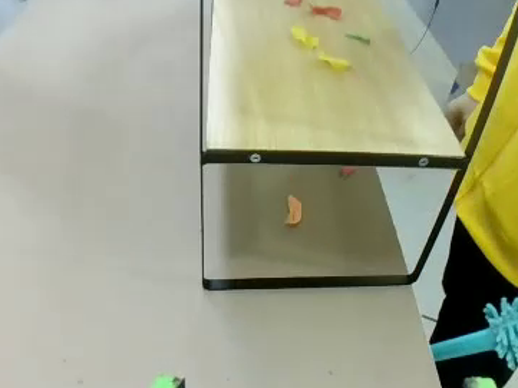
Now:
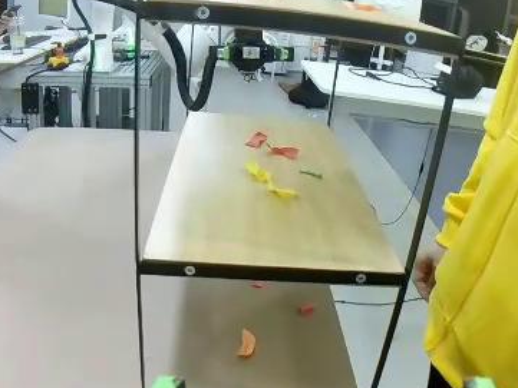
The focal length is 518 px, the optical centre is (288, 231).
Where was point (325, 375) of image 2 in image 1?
[371, 243]
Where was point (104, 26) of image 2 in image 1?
out of view
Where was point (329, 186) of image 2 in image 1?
[378, 53]
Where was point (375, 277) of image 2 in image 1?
[437, 160]
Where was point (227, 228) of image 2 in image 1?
[284, 107]
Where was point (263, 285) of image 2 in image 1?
hidden
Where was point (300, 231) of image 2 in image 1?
[358, 108]
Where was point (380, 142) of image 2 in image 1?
out of view
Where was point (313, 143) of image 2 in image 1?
out of view
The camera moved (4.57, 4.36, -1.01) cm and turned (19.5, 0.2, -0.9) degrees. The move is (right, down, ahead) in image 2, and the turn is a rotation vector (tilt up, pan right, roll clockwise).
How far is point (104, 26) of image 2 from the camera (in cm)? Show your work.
Same point in image 1: out of view, so can't triangulate
Estimated depth ~ 253.5 cm
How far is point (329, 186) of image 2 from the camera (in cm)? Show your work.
Same point in image 1: (378, 53)
Lens distortion: too large to triangulate
Estimated depth ~ 51.7 cm
